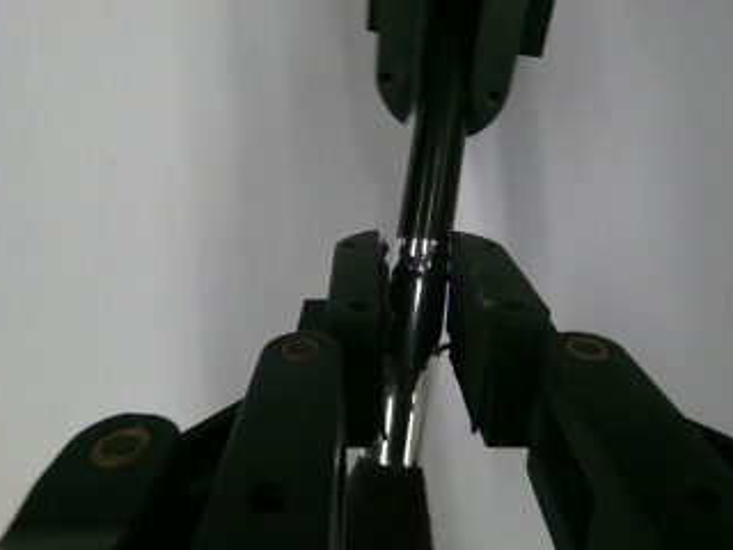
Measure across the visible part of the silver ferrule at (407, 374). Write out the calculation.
Actual size ≈ 4.2 cm
Edge pixels: (396, 463), (424, 238)
Apparent size = √((424 - 396)² + (463 - 238)²) = 227 px
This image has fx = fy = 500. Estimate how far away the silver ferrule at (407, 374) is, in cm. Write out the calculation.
Depth = focal length × actual size / apparent size = 500 × 4.2 / 227 = 9.3 cm
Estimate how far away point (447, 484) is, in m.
0.158
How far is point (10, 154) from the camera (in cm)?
18.5
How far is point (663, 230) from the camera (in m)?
0.147
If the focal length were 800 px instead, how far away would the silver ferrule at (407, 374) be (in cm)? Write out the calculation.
Depth = focal length × actual size / apparent size = 800 × 4.2 / 227 = 14.8 cm
